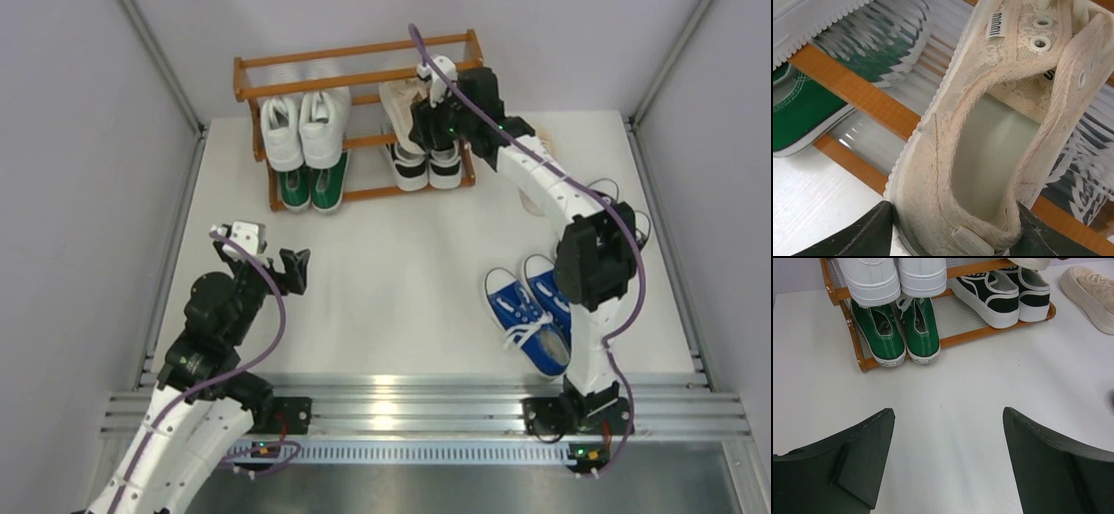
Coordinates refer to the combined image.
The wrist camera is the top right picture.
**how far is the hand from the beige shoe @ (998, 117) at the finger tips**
51 millimetres

